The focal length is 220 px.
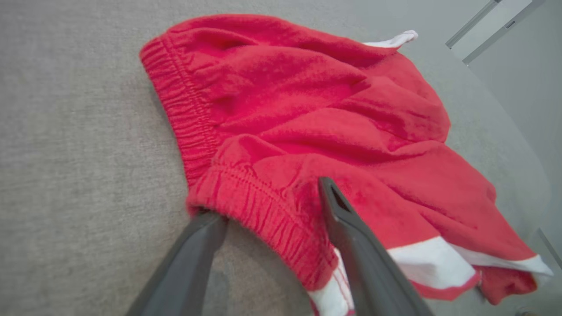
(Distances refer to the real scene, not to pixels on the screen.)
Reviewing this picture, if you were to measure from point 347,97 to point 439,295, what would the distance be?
150mm

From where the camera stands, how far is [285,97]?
14.5 cm

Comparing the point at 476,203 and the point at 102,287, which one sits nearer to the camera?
the point at 102,287

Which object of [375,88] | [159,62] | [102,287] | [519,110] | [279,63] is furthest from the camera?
[519,110]

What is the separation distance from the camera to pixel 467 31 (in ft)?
3.340

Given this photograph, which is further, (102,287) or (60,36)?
(60,36)

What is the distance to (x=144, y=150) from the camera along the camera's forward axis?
113 mm

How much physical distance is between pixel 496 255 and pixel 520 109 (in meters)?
1.263

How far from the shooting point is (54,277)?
0.078 m

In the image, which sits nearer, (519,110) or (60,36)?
(60,36)

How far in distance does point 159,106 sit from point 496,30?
146.5cm

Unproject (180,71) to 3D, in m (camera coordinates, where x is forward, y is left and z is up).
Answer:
(0.112, 0.052, 0.045)

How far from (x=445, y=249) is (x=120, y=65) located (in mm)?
232

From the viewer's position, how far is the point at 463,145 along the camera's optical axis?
10.96 inches

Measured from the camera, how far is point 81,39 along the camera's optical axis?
130 millimetres

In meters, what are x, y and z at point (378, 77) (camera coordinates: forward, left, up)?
(0.174, -0.078, 0.064)

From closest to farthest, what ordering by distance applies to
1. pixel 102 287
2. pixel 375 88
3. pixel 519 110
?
pixel 102 287
pixel 375 88
pixel 519 110

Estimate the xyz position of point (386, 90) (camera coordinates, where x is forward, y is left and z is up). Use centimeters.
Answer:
(16.5, -8.0, 5.2)

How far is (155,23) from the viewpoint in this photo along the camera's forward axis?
161mm

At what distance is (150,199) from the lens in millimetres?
104

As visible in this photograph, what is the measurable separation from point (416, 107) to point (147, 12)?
8.77 inches

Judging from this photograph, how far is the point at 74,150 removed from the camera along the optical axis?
10.0 cm

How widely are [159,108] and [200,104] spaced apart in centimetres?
3.0
